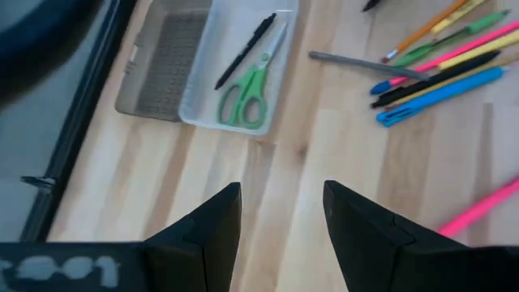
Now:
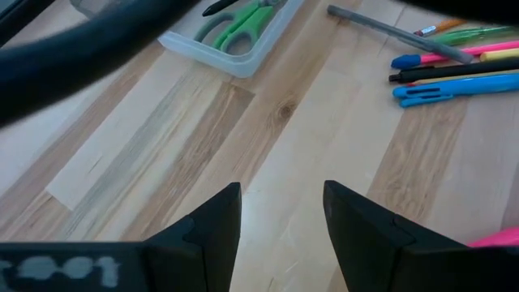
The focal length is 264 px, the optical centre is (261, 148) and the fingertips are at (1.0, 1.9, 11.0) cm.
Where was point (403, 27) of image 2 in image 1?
[372, 57]
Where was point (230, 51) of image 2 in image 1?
[247, 118]
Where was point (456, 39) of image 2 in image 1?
[416, 57]
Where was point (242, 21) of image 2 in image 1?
[247, 86]
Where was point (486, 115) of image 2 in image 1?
[450, 117]
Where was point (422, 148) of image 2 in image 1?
[408, 156]
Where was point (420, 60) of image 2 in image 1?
[390, 85]
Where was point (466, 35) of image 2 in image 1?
[422, 52]
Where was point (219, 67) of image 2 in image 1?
[242, 132]
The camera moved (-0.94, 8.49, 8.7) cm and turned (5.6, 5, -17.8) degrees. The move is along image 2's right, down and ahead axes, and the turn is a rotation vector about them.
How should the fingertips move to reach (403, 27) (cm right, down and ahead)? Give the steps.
Same point in image 1: (372, 57)
Lens distortion: small
Without the rotation = (372, 57) rotated by (-5.6, -5, 17.8) degrees = (361, 120)
Parallax in y = 120 - 27 = 93 px
Pixels from centre = 120 - 148 = -28 px
Depth = (focal length * move down - pixels from centre * move ahead) / parallax = (264 * 8.49 - (-28) * 8.7) / 93 = (2241.36 - (-243.6)) / 93 = 2484.96 / 93 = 26.7 cm
Right of the camera ~ 14.6 cm
Down from the camera ~ -12.4 cm
From the fingertips = (right, down, depth) - fingertips = (14.6, -12.4, 26.7) - (1.0, 1.9, 11.0) = (13.6, -14.3, 15.7) cm
Is that point where the fingertips would close? no
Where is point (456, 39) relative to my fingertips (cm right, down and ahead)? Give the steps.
Same point in image 1: (416, 57)
Lens distortion: small
Without the rotation = (416, 57) rotated by (-5.6, -5, 17.8) degrees = (399, 133)
Parallax in y = 133 - 39 = 94 px
Pixels from centre = 133 - 148 = -15 px
Depth = (focal length * move down - pixels from centre * move ahead) / parallax = (264 * 8.49 - (-15) * 8.7) / 94 = (2241.36 - (-130.5)) / 94 = 2371.86 / 94 = 25.2 cm
Right of the camera ~ 19.0 cm
Down from the camera ~ -10.6 cm
From the fingertips = (right, down, depth) - fingertips = (19.0, -10.6, 25.2) - (1.0, 1.9, 11.0) = (18.0, -12.5, 14.2) cm
Is that point where the fingertips would close? no
